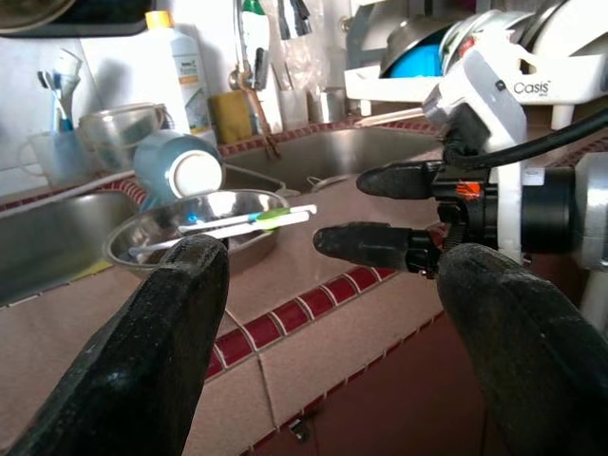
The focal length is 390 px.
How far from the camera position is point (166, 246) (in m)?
0.30

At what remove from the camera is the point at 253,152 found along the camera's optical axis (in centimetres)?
71.3

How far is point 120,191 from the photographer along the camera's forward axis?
0.56m

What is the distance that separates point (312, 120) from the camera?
32.68 inches

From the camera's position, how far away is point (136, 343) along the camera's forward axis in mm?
60

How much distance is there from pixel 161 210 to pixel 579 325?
1.064 ft

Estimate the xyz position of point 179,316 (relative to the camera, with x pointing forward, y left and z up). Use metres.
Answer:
(0.068, 0.023, -0.016)

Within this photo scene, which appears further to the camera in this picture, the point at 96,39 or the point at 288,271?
the point at 96,39

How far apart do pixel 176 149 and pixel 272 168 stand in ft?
1.21

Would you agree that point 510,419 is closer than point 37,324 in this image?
Yes

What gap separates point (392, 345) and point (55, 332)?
232 millimetres

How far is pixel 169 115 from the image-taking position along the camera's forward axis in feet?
2.00

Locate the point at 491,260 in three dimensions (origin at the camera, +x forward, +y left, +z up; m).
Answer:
(0.086, -0.041, -0.007)

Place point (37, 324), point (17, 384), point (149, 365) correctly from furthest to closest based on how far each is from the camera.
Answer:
point (37, 324) → point (17, 384) → point (149, 365)

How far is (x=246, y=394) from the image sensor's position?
0.22m

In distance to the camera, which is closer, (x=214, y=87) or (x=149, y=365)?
(x=149, y=365)

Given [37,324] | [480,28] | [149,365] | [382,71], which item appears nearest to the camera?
[149,365]

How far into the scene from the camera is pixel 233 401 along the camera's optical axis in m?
0.21

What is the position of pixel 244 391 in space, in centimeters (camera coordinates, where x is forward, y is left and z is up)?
(21.7, 3.6, -9.3)

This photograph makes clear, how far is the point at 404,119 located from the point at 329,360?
1.933ft

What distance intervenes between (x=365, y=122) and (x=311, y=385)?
1.923ft

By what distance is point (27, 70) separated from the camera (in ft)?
1.82

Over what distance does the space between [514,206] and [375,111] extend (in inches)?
27.04
